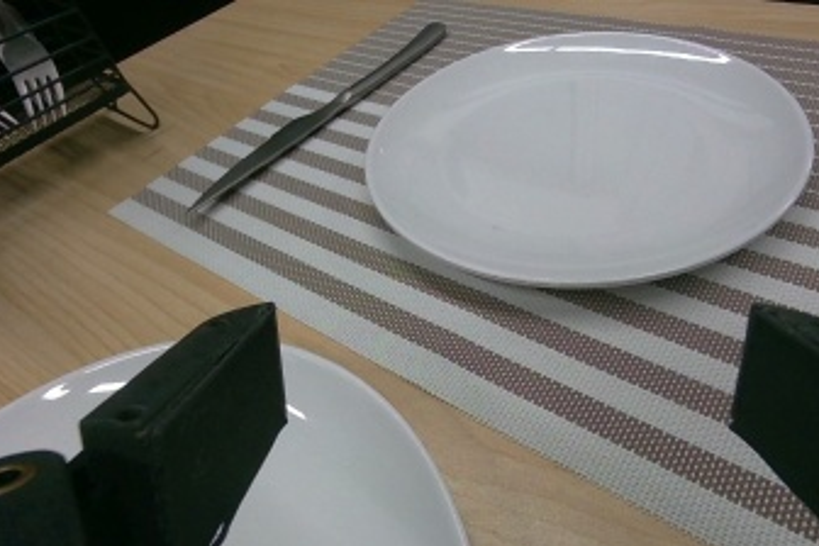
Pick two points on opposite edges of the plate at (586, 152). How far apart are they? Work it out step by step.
Actual span ≈ 19.4 cm
Edges: (366, 159), (812, 159)
Span in the image = 812 - 366 = 446 px
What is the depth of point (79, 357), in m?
0.227
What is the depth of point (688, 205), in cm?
22.3
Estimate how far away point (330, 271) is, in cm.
23.7
